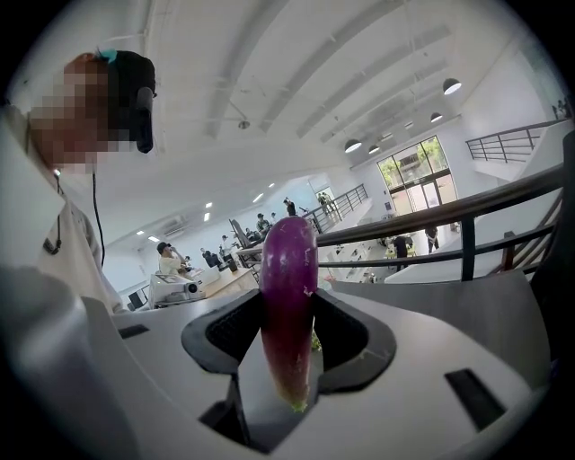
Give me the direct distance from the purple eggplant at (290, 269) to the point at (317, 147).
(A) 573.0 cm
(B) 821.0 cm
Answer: (A)
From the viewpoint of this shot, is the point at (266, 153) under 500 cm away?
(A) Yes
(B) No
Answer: (A)
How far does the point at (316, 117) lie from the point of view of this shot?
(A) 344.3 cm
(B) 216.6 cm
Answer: (A)
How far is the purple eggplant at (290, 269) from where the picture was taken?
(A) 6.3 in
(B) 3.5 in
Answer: (B)
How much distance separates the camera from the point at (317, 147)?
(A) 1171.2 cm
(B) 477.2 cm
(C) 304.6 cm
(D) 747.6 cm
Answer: (B)
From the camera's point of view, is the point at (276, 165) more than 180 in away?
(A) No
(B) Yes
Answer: (A)
